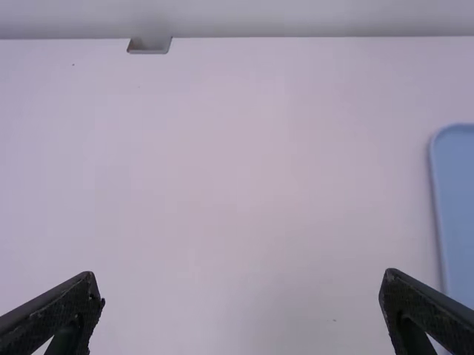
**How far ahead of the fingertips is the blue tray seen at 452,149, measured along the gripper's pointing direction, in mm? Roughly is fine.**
217

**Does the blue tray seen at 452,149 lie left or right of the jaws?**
right

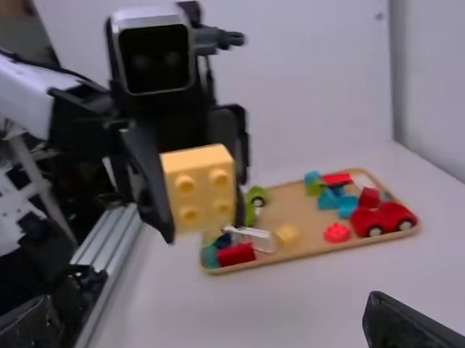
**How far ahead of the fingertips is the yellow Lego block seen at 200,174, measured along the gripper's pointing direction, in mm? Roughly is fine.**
61

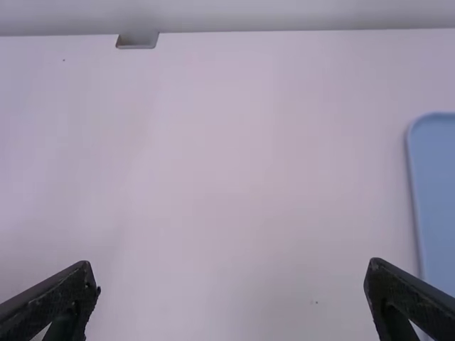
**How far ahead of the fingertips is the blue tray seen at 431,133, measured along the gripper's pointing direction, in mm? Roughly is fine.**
224

